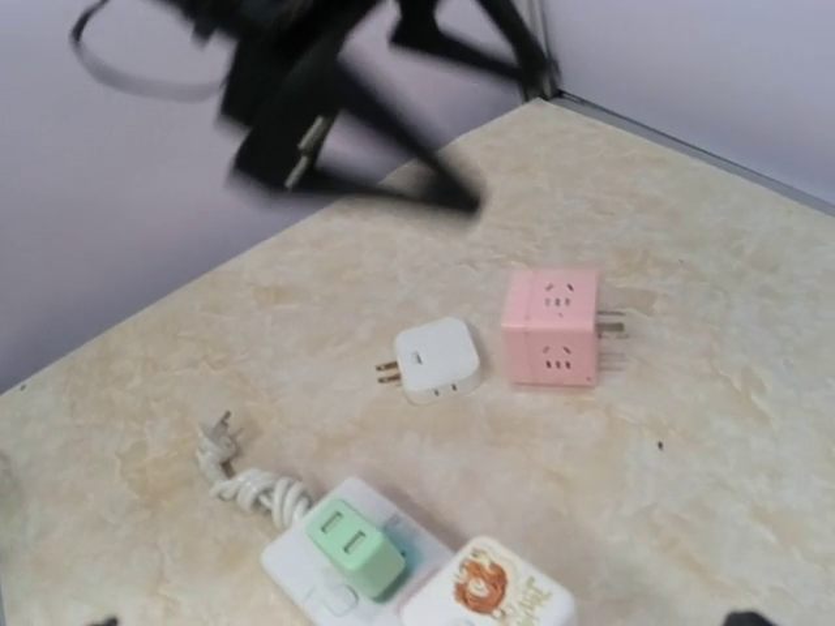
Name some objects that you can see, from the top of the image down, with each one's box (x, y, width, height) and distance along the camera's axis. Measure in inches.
1. pink cube socket: [502, 269, 97, 117]; 16.2 in
2. white plug adapter: [377, 317, 104, 87]; 18.5 in
3. white power strip: [261, 477, 192, 149]; 14.1 in
4. green plug adapter: [307, 499, 99, 101]; 11.9 in
5. white plug adapter: [401, 537, 177, 89]; 10.3 in

